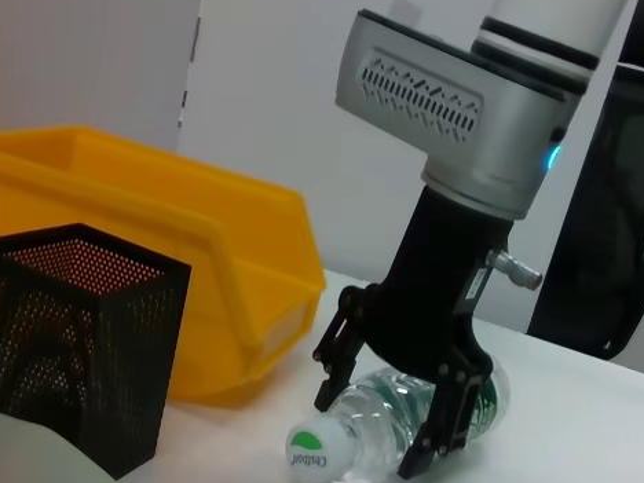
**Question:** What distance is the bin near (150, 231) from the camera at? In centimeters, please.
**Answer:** Its depth is about 47.9cm.

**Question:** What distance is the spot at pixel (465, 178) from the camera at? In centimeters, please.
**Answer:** Its depth is about 37.2cm.

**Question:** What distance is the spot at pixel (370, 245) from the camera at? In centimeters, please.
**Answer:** Its depth is about 86.7cm.

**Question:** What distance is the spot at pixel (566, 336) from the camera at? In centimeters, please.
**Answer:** Its depth is about 193.1cm.

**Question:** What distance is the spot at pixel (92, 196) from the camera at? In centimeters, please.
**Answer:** Its depth is about 48.1cm.

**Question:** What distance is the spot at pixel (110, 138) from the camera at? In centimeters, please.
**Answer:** Its depth is about 61.7cm.

